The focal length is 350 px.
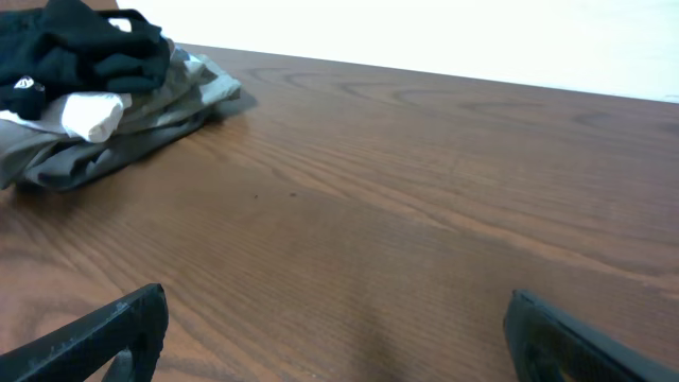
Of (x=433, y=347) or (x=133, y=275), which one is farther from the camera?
(x=133, y=275)

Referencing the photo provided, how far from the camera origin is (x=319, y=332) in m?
0.231

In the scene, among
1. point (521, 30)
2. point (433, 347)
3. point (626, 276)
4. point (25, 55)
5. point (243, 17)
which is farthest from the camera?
point (243, 17)

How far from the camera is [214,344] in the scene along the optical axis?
0.229 meters

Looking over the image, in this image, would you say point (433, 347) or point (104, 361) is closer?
point (104, 361)

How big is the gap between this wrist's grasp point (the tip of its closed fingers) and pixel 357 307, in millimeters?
159

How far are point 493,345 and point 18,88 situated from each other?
0.464m

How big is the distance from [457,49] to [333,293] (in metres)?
0.457

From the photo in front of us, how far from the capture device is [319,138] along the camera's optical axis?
432mm

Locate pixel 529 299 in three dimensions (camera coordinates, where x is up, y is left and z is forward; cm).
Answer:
(-2.8, -4.9, 8.7)

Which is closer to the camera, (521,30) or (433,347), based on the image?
(433,347)

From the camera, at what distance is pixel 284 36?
688mm

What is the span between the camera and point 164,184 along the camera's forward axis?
1.240 feet

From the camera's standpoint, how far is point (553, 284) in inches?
9.76

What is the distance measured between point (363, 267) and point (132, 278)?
18.8 centimetres

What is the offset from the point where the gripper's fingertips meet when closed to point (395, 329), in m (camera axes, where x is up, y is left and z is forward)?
(-0.059, -0.040, 0.135)

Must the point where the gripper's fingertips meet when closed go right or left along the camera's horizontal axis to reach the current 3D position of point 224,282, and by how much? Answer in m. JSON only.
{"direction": "left", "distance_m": 0.087}

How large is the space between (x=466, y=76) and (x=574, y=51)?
5.74 inches

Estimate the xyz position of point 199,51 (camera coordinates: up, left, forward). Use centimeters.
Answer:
(30.8, 30.4, 76.4)

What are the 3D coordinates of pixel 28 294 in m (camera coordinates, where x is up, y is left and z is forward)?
(-0.084, 0.245, 0.271)

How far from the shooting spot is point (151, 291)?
0.290 feet

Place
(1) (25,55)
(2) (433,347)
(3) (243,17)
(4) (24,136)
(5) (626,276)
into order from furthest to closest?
1. (3) (243,17)
2. (4) (24,136)
3. (1) (25,55)
4. (5) (626,276)
5. (2) (433,347)

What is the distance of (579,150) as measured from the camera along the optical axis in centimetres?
37.8

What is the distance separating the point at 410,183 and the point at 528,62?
31.5cm

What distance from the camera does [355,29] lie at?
0.608 metres

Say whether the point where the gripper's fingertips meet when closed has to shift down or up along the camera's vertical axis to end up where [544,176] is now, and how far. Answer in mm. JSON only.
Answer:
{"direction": "up", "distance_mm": 48}

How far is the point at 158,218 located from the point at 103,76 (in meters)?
0.171
